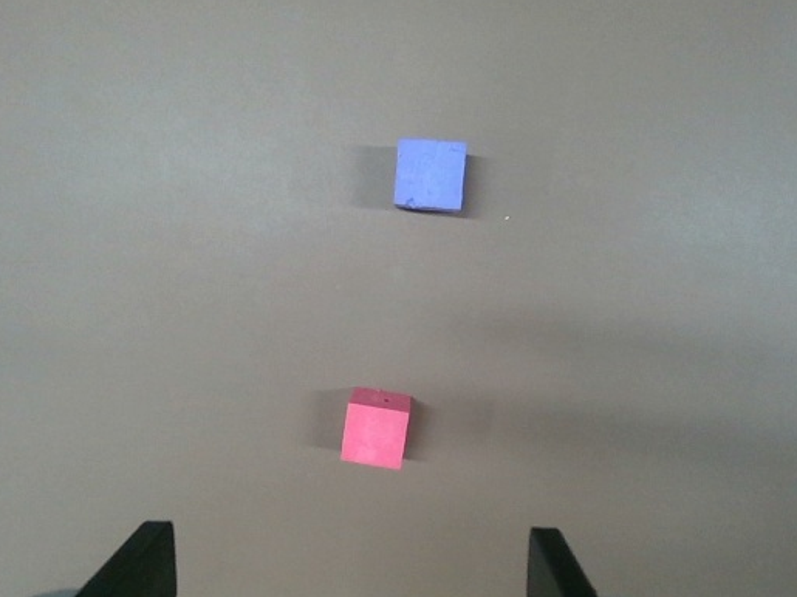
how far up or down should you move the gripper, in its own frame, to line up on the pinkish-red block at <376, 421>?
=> Down by 0.057 metres.
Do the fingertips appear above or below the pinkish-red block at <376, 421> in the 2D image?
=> Below.
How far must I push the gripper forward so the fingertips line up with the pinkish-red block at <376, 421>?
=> 0.410 metres.
